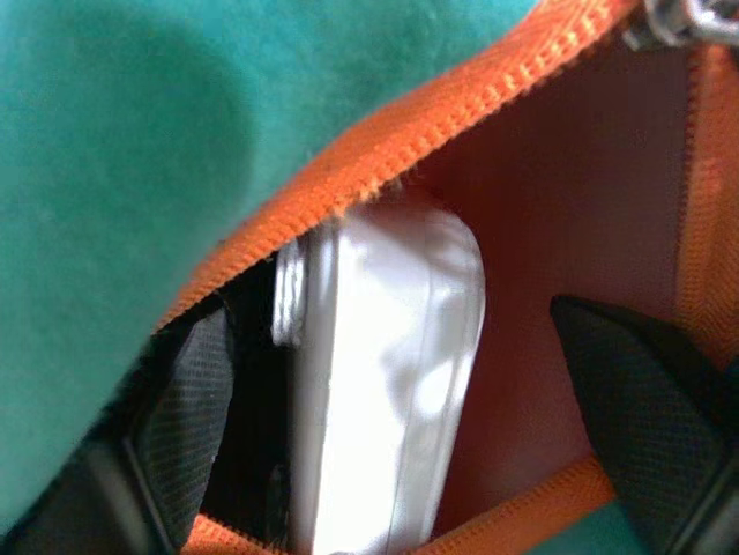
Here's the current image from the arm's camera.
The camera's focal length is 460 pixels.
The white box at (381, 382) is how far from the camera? 0.072 m
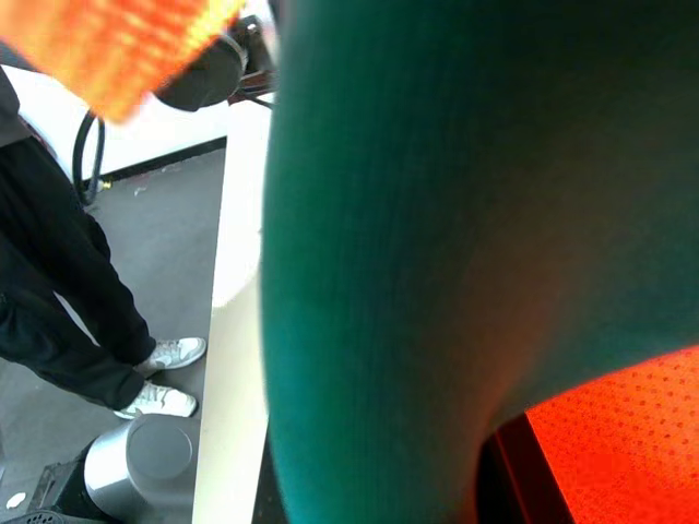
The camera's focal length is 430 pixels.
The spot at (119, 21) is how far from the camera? 0.075 m
